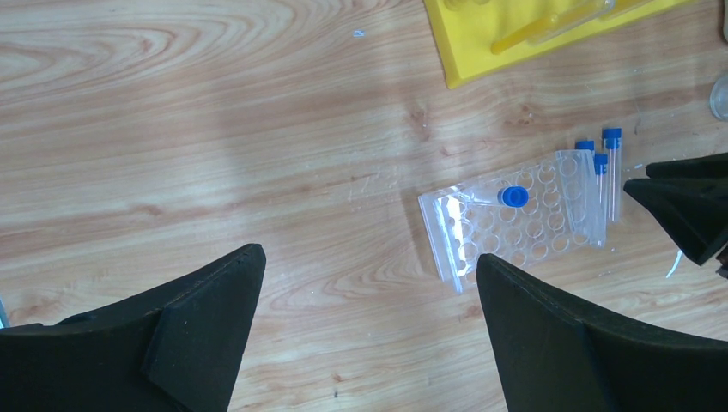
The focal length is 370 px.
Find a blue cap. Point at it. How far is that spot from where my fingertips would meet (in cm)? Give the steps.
Where the fingertips would meet: pixel (368, 256), depth ~ 14.9 cm
Blue cap: pixel (514, 195), depth ~ 22.4 cm
Ahead = object depth - fingertip depth = 22.4 - 14.9 = 7.5 cm
Right of the fingertips ~ 8.8 cm
Down from the fingertips ~ -2.7 cm
Distance = sqrt(ahead**2 + right**2 + down**2) = sqrt(7.5**2 + 8.8**2 + (-2.7)**2) = 11.9 cm
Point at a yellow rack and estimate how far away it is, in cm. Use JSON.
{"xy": [494, 33], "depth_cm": 27.7}
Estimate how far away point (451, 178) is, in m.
0.303
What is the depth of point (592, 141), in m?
0.305
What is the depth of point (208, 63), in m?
0.259
